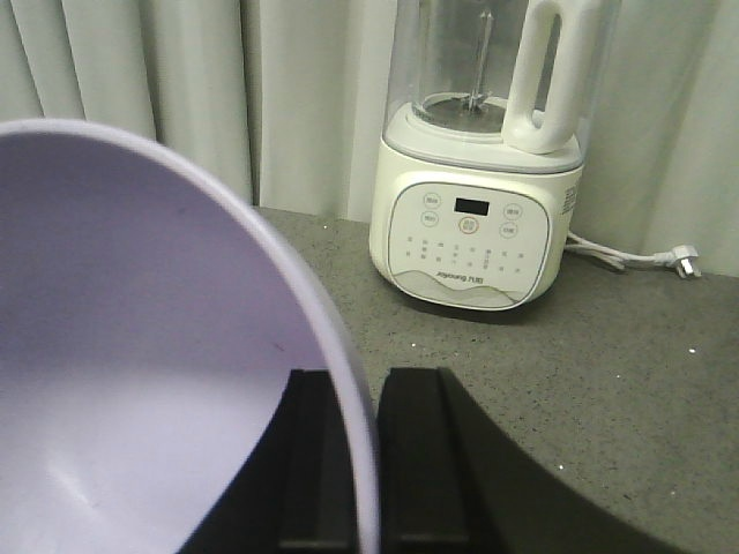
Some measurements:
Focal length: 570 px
Distance from the surface at (30, 112) to the bowl seen at (140, 347)? [m]
0.770 m

Which has the larger depth value, the bowl seen at (140, 347) or the surface at (30, 112)?
The surface at (30, 112)

What distance separates the surface at (691, 411) from the camera? [m]
0.487 m

Not the pixel distance, the real one: how far is the surface at (45, 209) from the surface at (576, 399)? [m]
0.458 m

Are the camera and the surface at (45, 209) separated by more than 0.096 m? Yes or no?
Yes

Which sits further from the lens, the surface at (576, 399) or the surface at (375, 140)?
The surface at (375, 140)

Looking at this photo, what's the depth of the surface at (155, 410)? [m]
0.157 m

